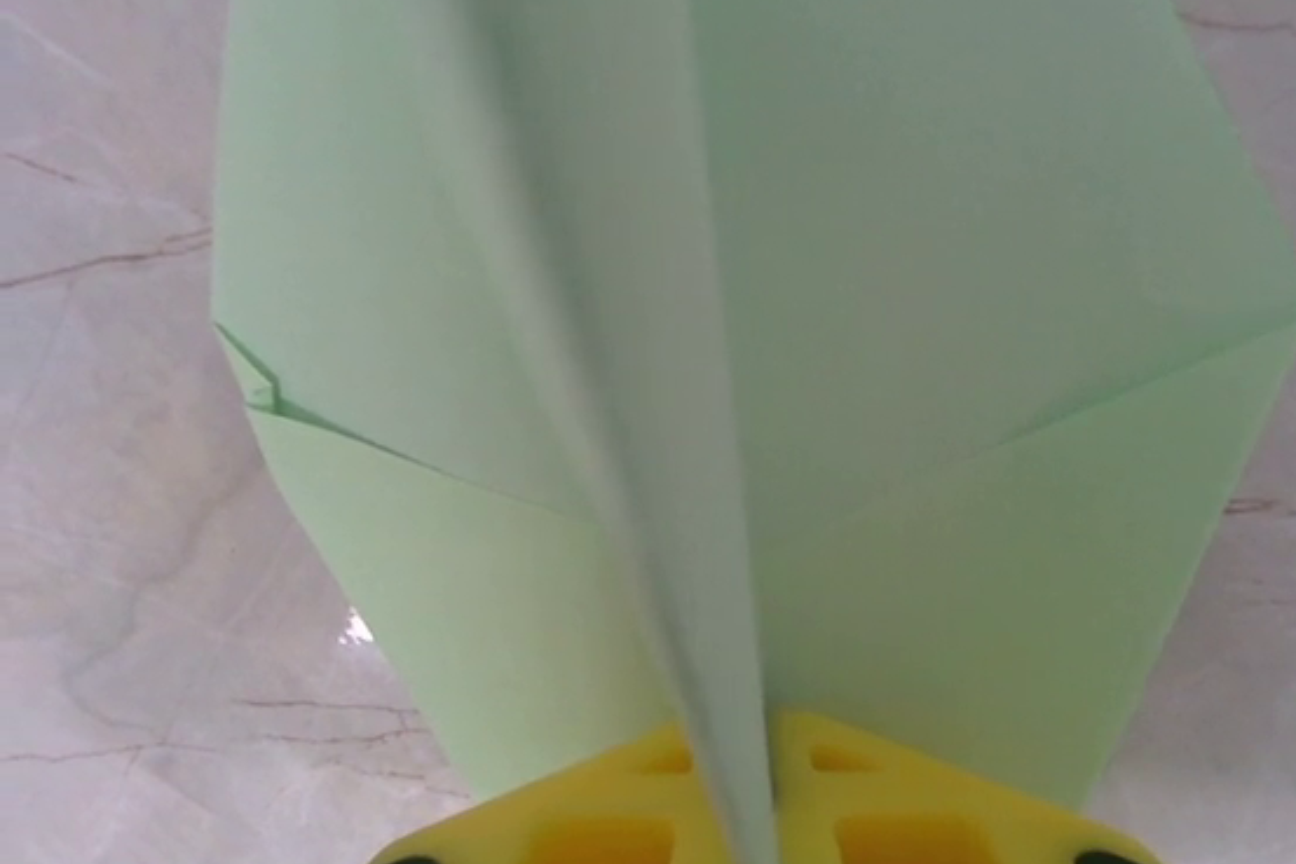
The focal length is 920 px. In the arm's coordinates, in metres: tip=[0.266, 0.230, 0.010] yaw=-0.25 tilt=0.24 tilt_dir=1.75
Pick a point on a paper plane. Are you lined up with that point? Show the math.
Paper plane: pixel (938, 268)
Going straight down, the gripper lands at: (754, 751)
Error right in the picture ≈ 0.016 m
Error up in the picture ≈ 0.049 m
Picture right, in the arm's axes = (cos(yaw), sin(yaw)) = (cos(-0.25), sin(-0.25)) = (0.969, -0.247)
Picture up, in the arm's axes = (-sin(yaw), cos(yaw)) = (0.247, 0.969)
Move = error right · picture right + error up · picture up = 0.016 · (0.969, -0.247) + 0.049 · (0.247, 0.969) = (0.028, 0.044) m
New position = tip + move = (0.266, 0.230) + (0.028, 0.044) = (0.294, 0.274) m
Length of the move = √(0.028² + 0.044²) = 0.052 m
Lined up (within 0.02 m)? 0.052 ≥ 0.02, so no
